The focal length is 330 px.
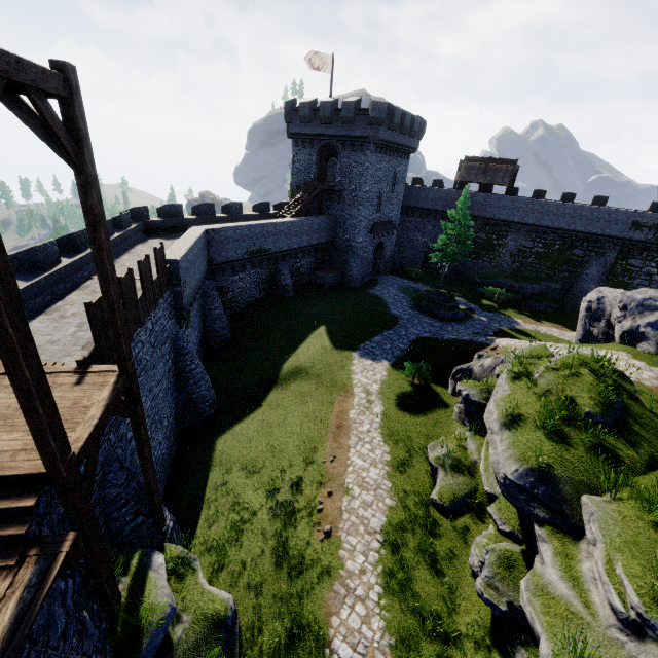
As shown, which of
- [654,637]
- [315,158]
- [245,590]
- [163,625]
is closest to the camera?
[654,637]

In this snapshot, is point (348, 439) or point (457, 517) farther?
point (348, 439)

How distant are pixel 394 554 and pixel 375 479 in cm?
287

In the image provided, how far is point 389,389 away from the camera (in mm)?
18953

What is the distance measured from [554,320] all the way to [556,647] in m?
32.0

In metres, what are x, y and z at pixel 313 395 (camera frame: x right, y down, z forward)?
(-0.95, 3.95, 19.58)

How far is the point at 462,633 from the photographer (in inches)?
342

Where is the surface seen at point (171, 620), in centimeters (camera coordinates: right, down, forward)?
(-369, 681, 769)

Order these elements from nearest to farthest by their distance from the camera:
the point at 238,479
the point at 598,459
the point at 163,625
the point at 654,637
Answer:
the point at 654,637 → the point at 163,625 → the point at 598,459 → the point at 238,479

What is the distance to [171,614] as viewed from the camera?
304 inches

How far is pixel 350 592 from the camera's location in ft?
31.7

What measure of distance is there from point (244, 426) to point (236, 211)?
65.6 feet

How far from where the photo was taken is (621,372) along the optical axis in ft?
42.4

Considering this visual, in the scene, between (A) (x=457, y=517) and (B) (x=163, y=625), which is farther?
(A) (x=457, y=517)

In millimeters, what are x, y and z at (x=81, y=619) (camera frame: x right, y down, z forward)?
(-4650, 5462, 6188)

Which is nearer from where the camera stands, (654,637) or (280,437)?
(654,637)

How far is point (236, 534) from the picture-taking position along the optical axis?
467 inches

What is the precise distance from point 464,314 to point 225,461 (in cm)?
2317

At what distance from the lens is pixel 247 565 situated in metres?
11.0

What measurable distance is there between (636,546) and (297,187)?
37.7 meters

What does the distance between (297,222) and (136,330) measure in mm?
21679

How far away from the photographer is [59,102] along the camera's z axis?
5.54 m

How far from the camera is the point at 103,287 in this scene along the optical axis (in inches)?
274
